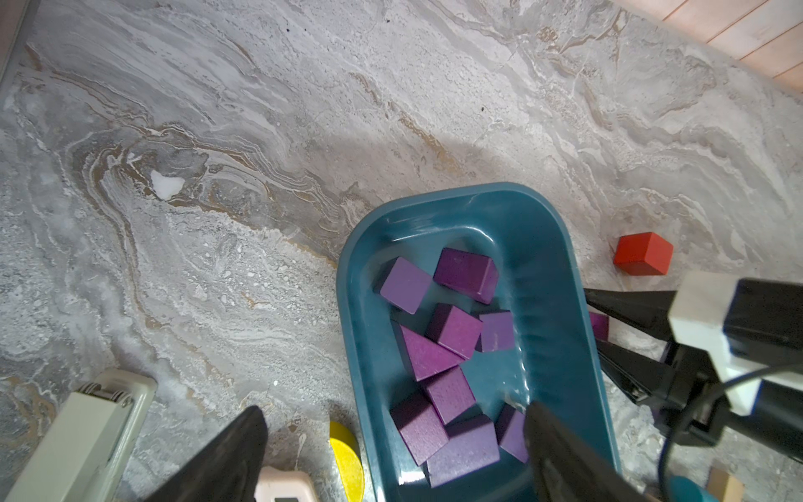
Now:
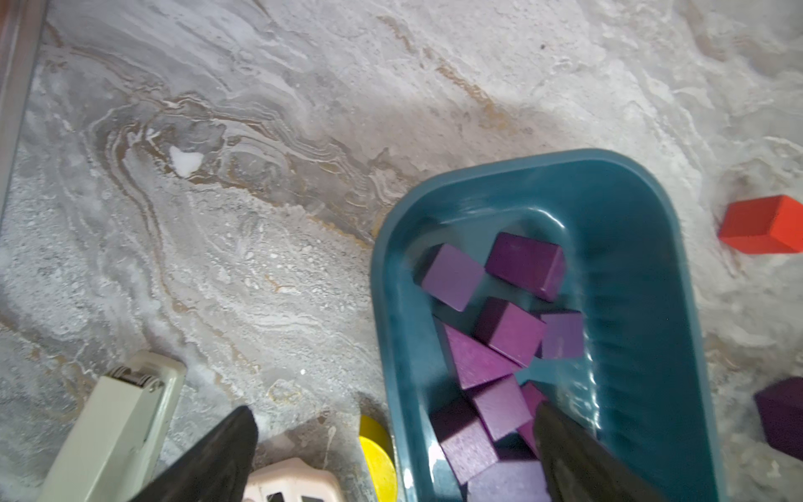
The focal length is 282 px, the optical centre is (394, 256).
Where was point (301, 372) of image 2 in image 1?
[274, 383]
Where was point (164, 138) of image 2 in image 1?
[146, 163]
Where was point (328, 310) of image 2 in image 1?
[302, 324]
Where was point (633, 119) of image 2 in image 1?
[550, 169]
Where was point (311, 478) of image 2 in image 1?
[286, 479]
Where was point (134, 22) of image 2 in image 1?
[121, 55]
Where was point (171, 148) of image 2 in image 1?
[152, 172]
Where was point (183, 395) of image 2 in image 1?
[152, 412]
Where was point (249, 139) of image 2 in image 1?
[231, 168]
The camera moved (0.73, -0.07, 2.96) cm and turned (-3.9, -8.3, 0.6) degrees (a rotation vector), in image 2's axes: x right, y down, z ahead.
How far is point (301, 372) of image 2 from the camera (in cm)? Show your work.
In image 1: (274, 383)
Lens distortion: small, but non-square pixels can throw off triangulation
Depth by eye ≈ 19.0 cm
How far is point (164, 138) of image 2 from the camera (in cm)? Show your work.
In image 1: (146, 163)
Lens distortion: small
Without the rotation = (146, 163) rotated by (3.9, 8.3, -0.6) degrees = (205, 155)
Shift in x = 205 - 164 = 41 px
Pixels from centre = 205 - 394 = -189 px
Depth = (focal length * move right - pixels from centre * move ahead) / shift = (282 * 0.73 - (-189) * 2.96) / 41 = (205.86 - (-559.44)) / 41 = 765.3 / 41 = 18.7 cm
